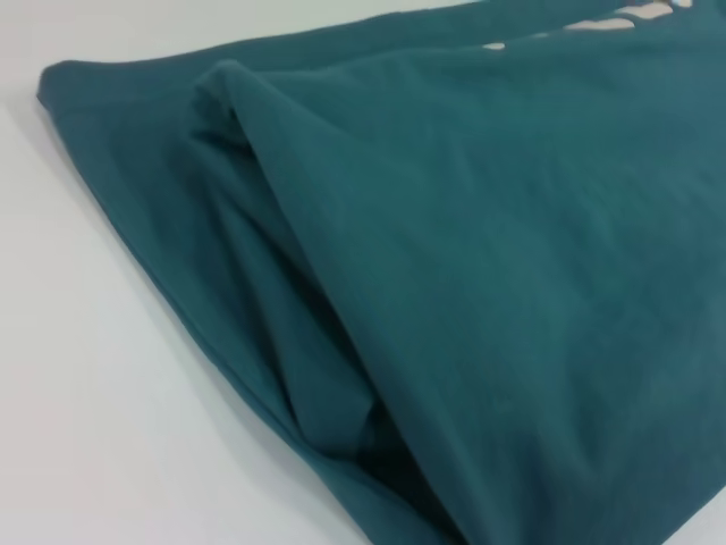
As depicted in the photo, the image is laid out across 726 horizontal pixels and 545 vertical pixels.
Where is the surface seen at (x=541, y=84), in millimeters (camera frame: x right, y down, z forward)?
(82, -85, 307)

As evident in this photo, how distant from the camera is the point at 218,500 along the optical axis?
0.620ft

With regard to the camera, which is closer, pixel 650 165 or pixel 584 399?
pixel 584 399

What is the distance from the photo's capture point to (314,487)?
0.648 ft

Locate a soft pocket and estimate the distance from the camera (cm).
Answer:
(307, 387), 20.1 cm

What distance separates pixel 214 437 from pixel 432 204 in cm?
10.5

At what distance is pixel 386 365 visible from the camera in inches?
7.60

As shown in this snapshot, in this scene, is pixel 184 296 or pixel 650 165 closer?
pixel 184 296

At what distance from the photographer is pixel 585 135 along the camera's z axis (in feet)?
0.968

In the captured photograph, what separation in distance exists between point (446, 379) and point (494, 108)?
0.141m

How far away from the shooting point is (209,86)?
24.2 centimetres

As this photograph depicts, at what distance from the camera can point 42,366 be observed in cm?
20.2

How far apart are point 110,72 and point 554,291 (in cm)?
19.1

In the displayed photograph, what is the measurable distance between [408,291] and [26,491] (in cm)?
11.6

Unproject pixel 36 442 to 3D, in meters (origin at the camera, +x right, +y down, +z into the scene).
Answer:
(-0.086, 0.044, 0.188)

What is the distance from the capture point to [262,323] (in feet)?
0.714

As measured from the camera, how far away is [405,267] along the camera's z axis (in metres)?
0.213
